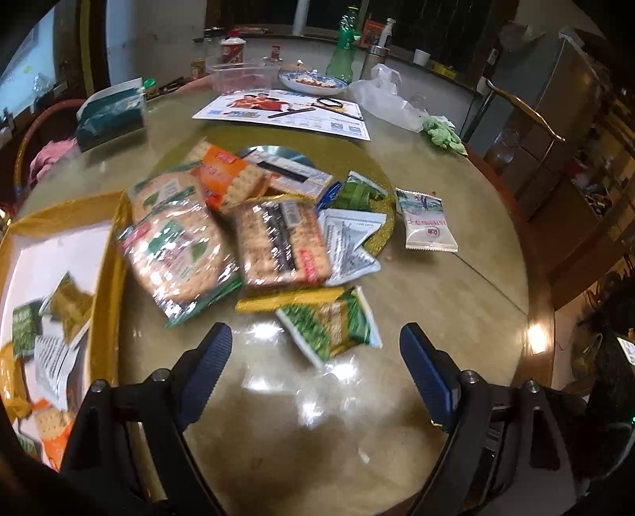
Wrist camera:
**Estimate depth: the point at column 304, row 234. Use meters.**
around 0.187 m

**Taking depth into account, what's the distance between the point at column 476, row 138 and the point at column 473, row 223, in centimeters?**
around 86.7 cm

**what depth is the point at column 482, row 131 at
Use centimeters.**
around 80.0 cm

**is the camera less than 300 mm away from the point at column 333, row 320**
yep

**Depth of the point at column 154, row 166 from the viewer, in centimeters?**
around 28.7 cm

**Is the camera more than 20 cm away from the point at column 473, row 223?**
yep

